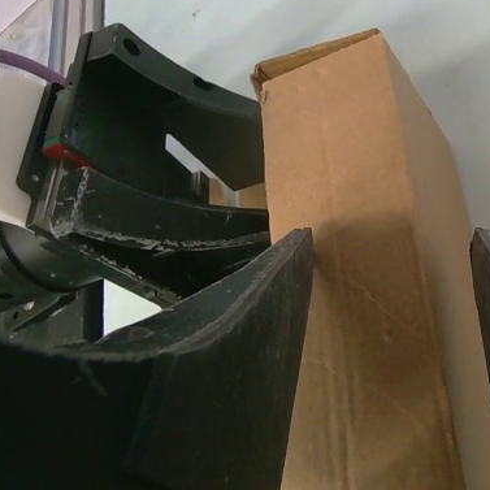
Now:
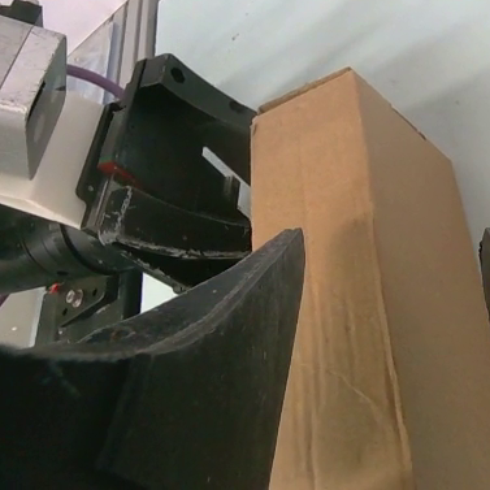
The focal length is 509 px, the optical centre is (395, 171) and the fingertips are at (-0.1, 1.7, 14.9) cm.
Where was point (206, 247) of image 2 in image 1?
[183, 237]
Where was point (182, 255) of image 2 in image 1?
[156, 247]
